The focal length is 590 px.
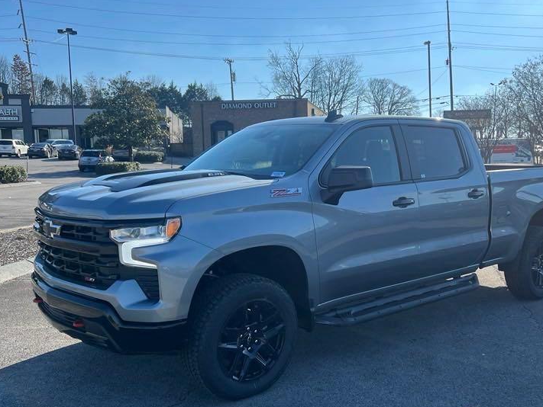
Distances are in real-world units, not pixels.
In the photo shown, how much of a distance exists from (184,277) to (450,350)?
2.57 meters

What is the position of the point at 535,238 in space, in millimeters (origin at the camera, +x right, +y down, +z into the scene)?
(2929, 391, 6389)

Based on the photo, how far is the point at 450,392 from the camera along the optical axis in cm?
413

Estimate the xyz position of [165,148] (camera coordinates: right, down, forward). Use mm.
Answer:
(-11479, -5984, 65718)

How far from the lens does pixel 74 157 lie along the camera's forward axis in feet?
178

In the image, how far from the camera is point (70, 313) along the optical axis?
13.0ft

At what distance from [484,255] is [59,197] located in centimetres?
404

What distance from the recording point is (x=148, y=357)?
16.4ft

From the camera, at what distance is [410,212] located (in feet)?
16.6

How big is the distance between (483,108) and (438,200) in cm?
3341

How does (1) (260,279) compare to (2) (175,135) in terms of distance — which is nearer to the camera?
(1) (260,279)

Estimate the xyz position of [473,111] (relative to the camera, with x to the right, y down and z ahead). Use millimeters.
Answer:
(11875, -5402, 34348)

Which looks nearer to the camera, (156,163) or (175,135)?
(156,163)

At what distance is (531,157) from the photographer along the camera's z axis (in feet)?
89.5

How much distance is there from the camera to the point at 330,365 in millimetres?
4734

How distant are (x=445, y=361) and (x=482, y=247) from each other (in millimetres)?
1524

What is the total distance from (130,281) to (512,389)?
2.81 meters

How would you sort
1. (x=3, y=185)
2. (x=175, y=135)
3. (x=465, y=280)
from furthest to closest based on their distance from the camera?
(x=175, y=135) > (x=3, y=185) > (x=465, y=280)

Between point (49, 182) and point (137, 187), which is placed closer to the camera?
point (137, 187)

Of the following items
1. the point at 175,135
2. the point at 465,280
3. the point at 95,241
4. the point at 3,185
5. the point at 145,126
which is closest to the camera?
the point at 95,241

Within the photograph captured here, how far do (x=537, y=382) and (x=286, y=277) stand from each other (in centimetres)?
205

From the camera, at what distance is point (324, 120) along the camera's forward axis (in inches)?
206

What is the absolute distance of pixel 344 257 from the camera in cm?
459
